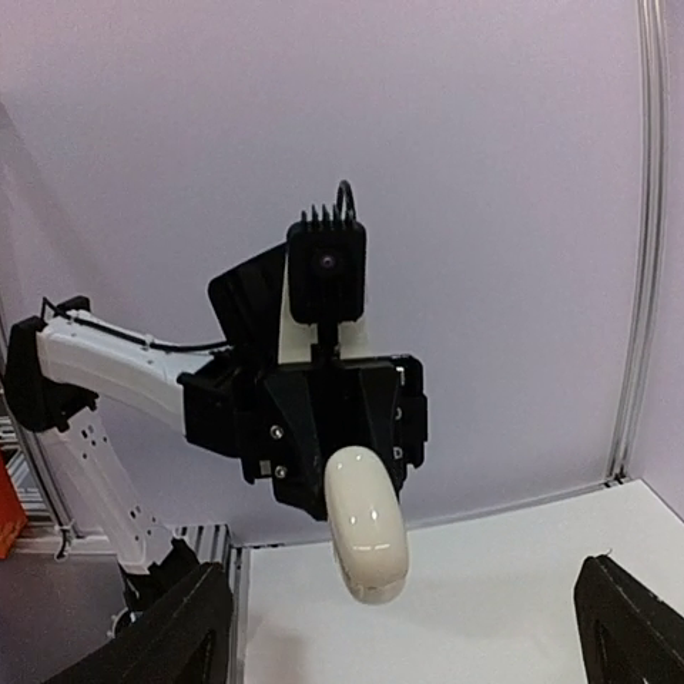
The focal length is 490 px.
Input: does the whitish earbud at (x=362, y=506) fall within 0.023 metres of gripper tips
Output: No
